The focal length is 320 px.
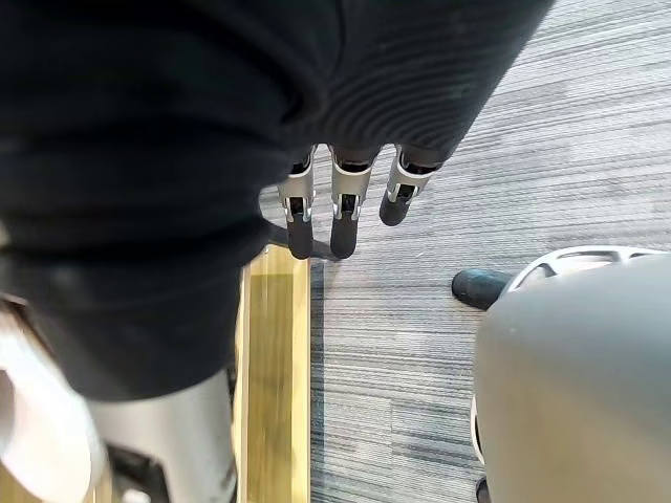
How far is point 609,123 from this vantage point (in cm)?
43.5

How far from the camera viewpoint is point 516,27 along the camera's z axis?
2.05 inches

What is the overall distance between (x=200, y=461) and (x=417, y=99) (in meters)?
0.09

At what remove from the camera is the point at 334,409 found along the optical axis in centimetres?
59.6

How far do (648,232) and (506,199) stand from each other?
177 millimetres

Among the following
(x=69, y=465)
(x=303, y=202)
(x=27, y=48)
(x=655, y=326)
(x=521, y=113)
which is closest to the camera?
(x=27, y=48)

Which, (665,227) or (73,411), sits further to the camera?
(665,227)

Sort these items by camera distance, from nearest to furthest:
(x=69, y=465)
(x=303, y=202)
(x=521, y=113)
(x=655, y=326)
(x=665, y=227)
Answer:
(x=655, y=326), (x=303, y=202), (x=69, y=465), (x=665, y=227), (x=521, y=113)

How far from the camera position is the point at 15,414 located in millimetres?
229

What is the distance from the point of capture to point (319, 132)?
0.07 m

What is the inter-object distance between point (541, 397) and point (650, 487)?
0.115 ft

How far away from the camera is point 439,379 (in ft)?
1.70

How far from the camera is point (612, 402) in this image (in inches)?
3.12

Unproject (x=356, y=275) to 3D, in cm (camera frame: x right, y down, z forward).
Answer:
(5.6, 2.0, 58.9)

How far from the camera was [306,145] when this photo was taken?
6.7cm

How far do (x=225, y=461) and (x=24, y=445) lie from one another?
0.887ft

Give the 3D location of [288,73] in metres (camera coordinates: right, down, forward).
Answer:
(-0.005, -0.027, 0.045)

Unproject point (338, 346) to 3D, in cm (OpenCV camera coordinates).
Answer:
(2.1, 15.6, 59.9)

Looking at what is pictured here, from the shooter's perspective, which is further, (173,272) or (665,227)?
(665,227)

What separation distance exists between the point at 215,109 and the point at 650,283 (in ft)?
0.42

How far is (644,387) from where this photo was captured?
7.4 cm

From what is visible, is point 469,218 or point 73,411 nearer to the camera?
point 73,411

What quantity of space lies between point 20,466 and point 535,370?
346mm
